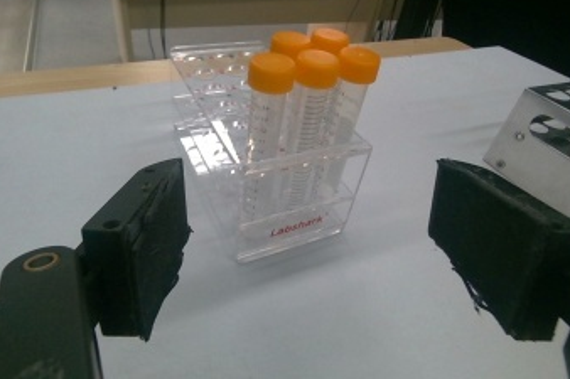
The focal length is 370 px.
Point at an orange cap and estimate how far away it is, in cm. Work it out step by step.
Pixel: (270, 78)
Edges: (248, 73), (294, 73)
Size in the image = 294 - 248 = 46 px
Real size ≈ 2.0 cm
Depth = focal length · real size / size in the image = 370 · 2.0 / 46 = 16.1 cm
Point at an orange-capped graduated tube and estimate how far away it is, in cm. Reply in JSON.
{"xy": [290, 41], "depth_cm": 18.2}
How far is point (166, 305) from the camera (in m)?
0.194
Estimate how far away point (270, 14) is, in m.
1.577
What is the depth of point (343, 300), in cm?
20.8
